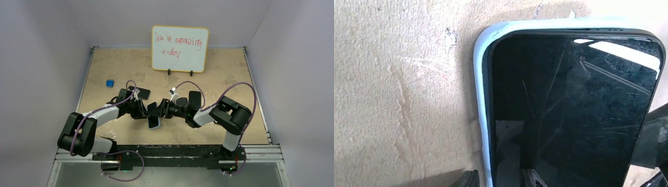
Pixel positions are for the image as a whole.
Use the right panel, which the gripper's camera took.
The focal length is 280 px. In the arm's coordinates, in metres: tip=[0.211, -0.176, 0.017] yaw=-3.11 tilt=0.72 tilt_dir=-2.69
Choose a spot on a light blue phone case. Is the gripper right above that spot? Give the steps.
Light blue phone case: pixel (480, 98)
Spot straight below the gripper: (498, 173)
Offset right in the picture ≈ -0.005 m
Offset up in the picture ≈ 0.044 m
Picture right, in the arm's axes = (cos(yaw), sin(yaw)) = (cos(-3.11), sin(-3.11)) = (-1.000, -0.032)
Picture up, in the arm's axes = (-sin(yaw), cos(yaw)) = (0.032, -1.000)
Move = offset right · picture right + offset up · picture up = -0.005 · (-1.000, -0.032) + 0.044 · (0.032, -1.000) = (0.006, -0.044) m
New position = tip + move = (0.211, -0.176) + (0.006, -0.044) = (0.217, -0.220) m
Distance to move = √(0.006² + (-0.044)²) = 0.044 m
Lined up (within 0.02 m)? 0.044 ≥ 0.02, so no
